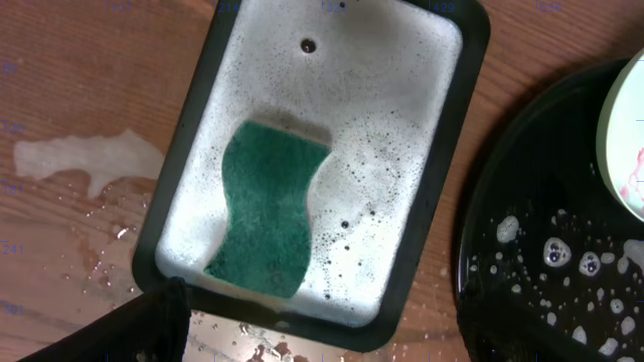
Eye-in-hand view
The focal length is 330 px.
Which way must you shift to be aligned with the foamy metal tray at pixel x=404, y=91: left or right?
Right.
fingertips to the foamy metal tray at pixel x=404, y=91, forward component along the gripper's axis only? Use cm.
19.2 cm.
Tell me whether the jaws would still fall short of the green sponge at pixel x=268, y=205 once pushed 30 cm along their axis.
No.
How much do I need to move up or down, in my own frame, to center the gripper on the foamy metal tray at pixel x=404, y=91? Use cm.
Up by 2.3 cm.
